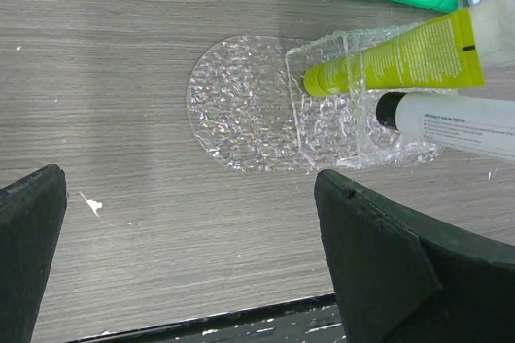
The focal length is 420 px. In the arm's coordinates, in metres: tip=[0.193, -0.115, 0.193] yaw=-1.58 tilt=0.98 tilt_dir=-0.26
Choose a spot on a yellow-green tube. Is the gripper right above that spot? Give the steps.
Yellow-green tube: at (427, 58)
Where the gripper would land: (110, 165)
Gap right in the picture ~ 0.174 m
Gap up in the picture ~ 0.068 m
Picture right, in the arm's axes = (cos(yaw), sin(yaw)) = (cos(-1.58), sin(-1.58)) = (-0.009, -1.000)
Picture up, in the arm's axes = (-sin(yaw), cos(yaw)) = (1.000, -0.009)
Move = gap right * picture right + gap up * picture up = 0.174 * (-0.009, -1.000) + 0.068 * (1.000, -0.009) = (0.066, -0.175) m
Target = tip + move = (0.193, -0.115) + (0.066, -0.175) = (0.259, -0.290) m
Length of the move = sqrt(0.066**2 + (-0.175)**2) = 0.187 m
Lined up (within 0.02 m)? 0.187 >= 0.02, so no
